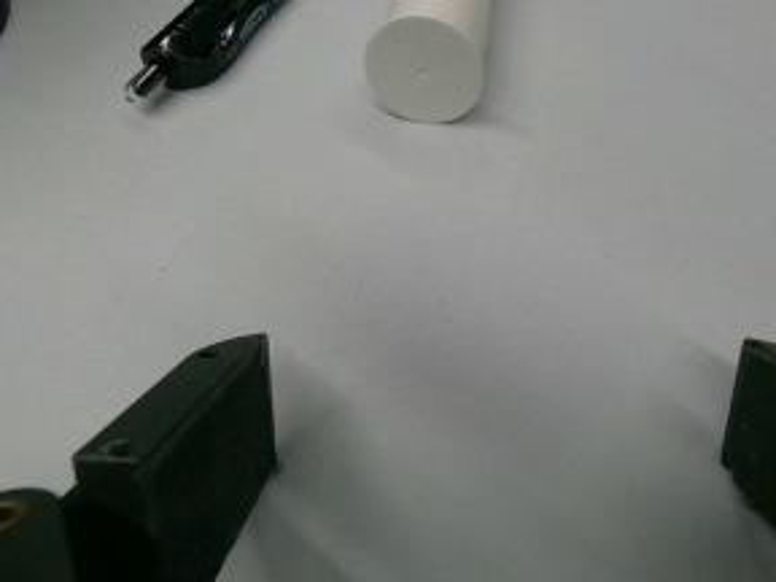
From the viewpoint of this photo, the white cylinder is 0.13 meters away.
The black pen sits 0.14 meters from the camera.
